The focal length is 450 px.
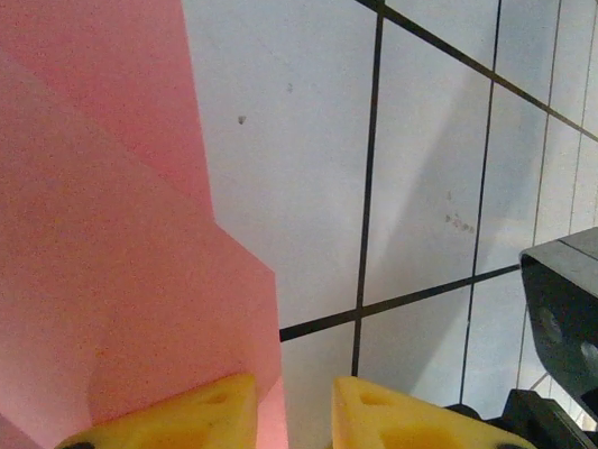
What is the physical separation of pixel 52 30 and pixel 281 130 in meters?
0.06

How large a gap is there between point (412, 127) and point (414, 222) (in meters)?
0.04

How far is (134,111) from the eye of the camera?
3.19 inches

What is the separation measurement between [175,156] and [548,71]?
27.9 centimetres

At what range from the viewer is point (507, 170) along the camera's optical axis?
9.73 inches

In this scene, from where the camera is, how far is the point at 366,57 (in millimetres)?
141

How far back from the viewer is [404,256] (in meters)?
0.17

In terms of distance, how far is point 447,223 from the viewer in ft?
0.64

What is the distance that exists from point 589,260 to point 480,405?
17.3cm

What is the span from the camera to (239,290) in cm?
8.0

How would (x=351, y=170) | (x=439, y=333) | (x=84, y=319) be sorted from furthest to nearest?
(x=439, y=333)
(x=351, y=170)
(x=84, y=319)

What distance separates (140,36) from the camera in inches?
3.25

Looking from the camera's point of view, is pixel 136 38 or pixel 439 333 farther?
pixel 439 333

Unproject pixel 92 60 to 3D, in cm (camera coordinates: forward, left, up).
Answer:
(7.5, 3.5, 2.8)

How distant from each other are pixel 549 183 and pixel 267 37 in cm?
27.2

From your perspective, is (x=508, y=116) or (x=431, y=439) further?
(x=508, y=116)

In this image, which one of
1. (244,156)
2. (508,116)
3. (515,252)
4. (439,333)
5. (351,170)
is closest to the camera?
(244,156)

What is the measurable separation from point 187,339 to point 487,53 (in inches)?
7.83

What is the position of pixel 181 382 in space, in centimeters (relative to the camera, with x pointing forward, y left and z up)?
(7.5, 2.0, -2.7)

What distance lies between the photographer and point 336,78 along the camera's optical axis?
0.13 metres

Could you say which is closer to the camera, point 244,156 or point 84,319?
point 84,319

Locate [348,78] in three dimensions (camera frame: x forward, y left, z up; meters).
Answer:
(0.135, -0.015, 0.044)

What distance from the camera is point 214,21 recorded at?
0.322ft
